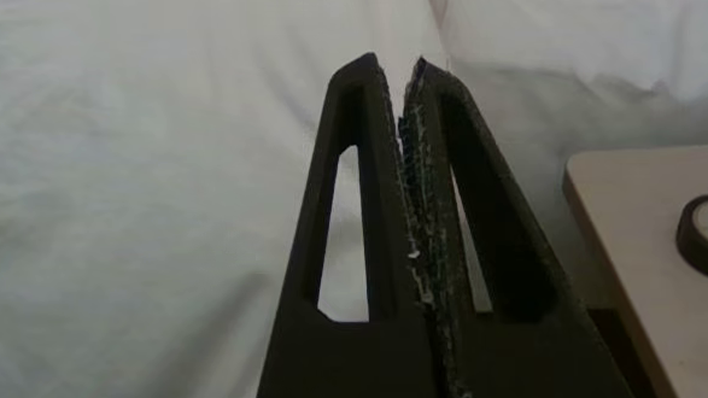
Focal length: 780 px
**If I'm looking through this camera, how far away is point (478, 72) (millimetres)?**
Roughly 515 millimetres.

**Under 800 millimetres from the camera, point (632, 276)? (Y/N)**
Y.

**Based on this photo, what's the distance between point (64, 72) and point (478, 72) (millimetres)?**
Roughly 259 millimetres.

**Point (621, 103) — depth (millimetres)?**
Roughly 519 millimetres.

**how far apart point (103, 56) and point (574, 236)
Give it in millimetres.**
Roughly 346 millimetres.

**Which one is less deep in the scene, point (86, 309) or point (574, 236)?**
Point (86, 309).

**What's the z-distance of point (103, 56) from the camera (millimetres)?**
Roughly 436 millimetres.

**Please report the distance between the lens and point (64, 72). Give it in millimetres.**
Roughly 435 millimetres.

